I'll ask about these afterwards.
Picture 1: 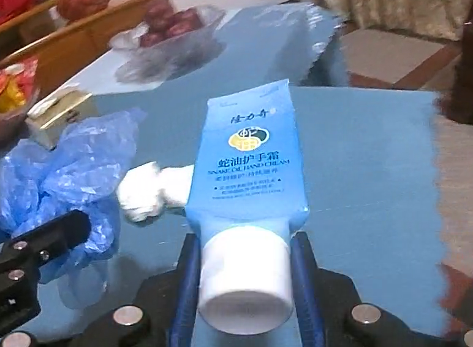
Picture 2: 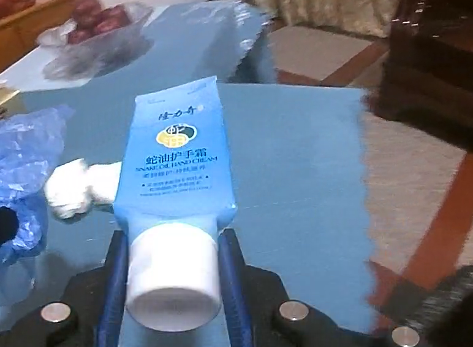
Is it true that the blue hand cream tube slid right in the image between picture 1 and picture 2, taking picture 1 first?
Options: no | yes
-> no
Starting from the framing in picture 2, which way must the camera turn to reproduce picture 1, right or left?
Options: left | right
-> left
